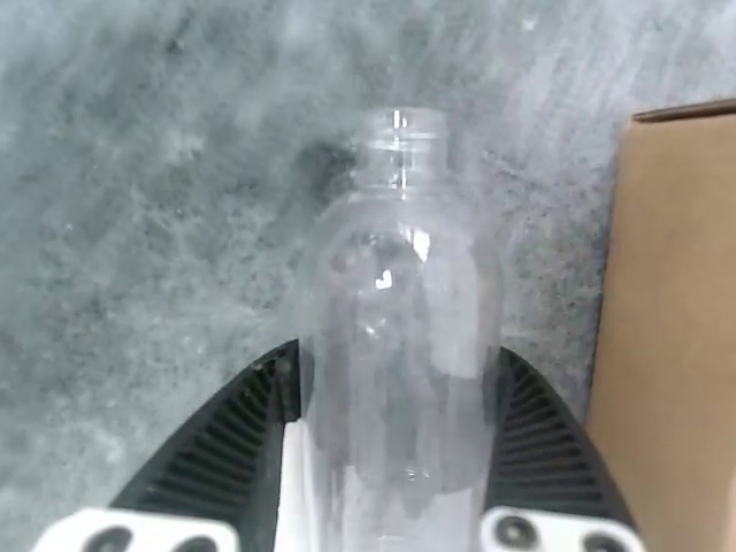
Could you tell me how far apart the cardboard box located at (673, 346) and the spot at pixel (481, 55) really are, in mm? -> 78 millimetres.
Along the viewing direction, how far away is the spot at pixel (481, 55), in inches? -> 4.8 inches.
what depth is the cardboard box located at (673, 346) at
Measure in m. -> 0.112 metres.
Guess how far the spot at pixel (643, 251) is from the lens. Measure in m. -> 0.121 metres.
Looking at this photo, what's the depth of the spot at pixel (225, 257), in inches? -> 4.8 inches.
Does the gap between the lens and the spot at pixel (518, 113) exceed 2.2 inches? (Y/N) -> Y.
